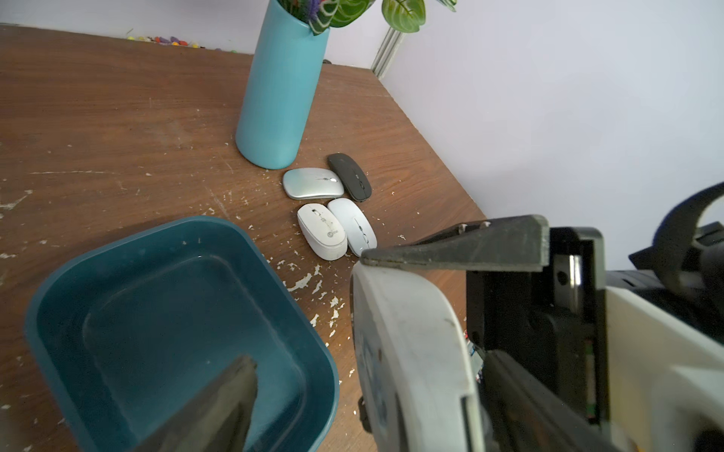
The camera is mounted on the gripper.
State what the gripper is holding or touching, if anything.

A white object with rounded edges.

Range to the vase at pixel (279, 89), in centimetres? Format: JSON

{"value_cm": 32.0}

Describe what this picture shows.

A robot gripper is at a worn brown wooden table with a teal tray, four computer mice and a light blue vase of foliage, beside a pale wall.

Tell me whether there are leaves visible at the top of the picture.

Yes, there are green leaves at the top of the picture.

